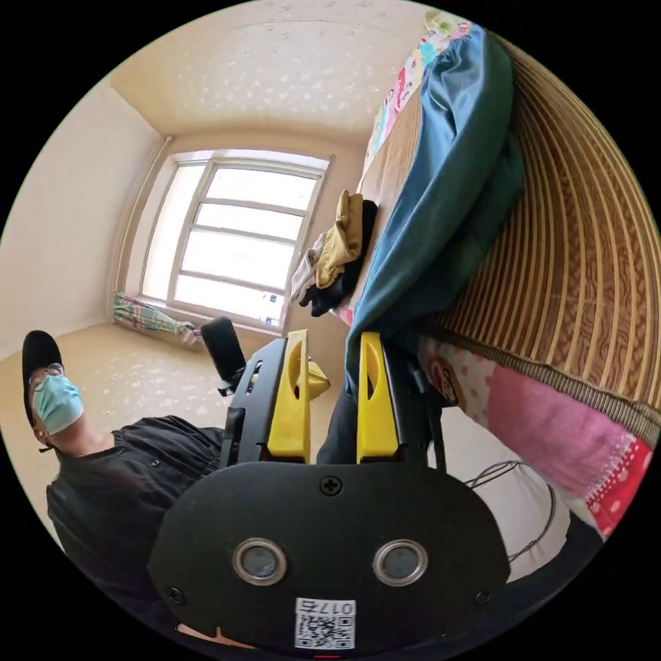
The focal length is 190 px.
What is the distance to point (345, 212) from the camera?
1.627 ft

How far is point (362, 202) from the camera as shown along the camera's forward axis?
49.7 centimetres

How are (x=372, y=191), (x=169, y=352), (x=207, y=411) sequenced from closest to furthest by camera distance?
(x=372, y=191) < (x=207, y=411) < (x=169, y=352)

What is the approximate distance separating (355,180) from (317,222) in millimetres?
562

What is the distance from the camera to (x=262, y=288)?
170.1cm

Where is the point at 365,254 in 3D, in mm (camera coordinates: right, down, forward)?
(98, -244, 522)

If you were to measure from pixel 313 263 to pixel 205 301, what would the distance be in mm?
1599

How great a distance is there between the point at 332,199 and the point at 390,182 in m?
1.31

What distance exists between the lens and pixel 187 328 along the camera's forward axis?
1543 mm

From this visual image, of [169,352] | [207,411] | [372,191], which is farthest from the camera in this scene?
[169,352]

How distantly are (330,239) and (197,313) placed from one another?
5.655 feet

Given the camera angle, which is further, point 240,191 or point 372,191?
point 240,191

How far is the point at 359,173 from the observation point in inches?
54.60

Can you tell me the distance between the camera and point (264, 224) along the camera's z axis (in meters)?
1.60

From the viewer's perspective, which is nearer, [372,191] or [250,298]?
[372,191]

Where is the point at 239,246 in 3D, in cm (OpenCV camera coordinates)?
(-90.4, -90.5, 163.5)

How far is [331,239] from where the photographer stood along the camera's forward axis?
626 millimetres

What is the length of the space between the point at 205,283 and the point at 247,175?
1237 mm

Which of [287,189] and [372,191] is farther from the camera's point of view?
[287,189]

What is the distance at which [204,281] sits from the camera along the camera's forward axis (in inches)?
66.03

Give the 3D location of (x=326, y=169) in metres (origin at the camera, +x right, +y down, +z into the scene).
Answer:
(-0.049, -1.555, 1.371)

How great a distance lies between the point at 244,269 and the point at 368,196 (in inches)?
55.39

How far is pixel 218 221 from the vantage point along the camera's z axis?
157.6 centimetres
